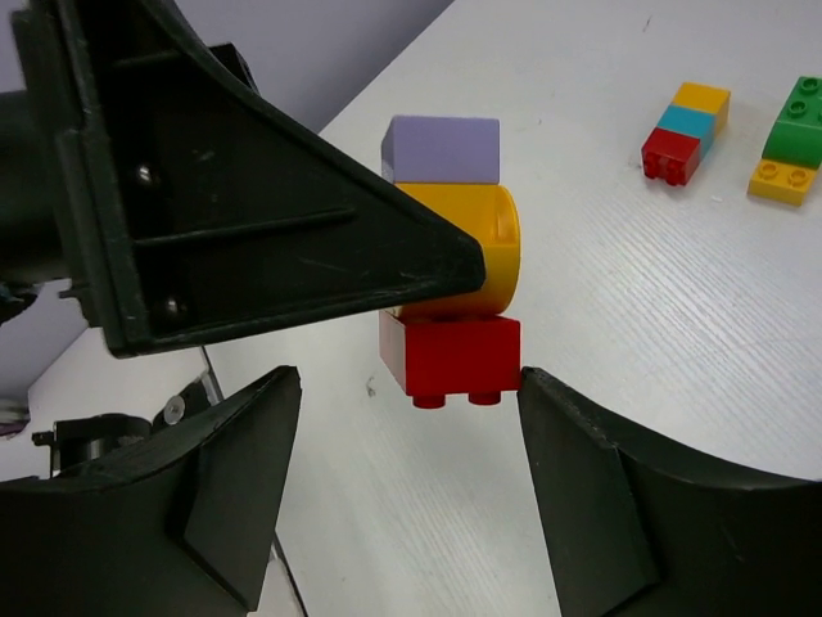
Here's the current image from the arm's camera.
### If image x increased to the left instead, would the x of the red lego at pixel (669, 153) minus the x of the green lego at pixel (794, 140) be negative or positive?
positive

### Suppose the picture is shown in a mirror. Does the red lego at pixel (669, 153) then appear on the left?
yes

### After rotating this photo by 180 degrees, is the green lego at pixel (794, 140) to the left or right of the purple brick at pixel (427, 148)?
left

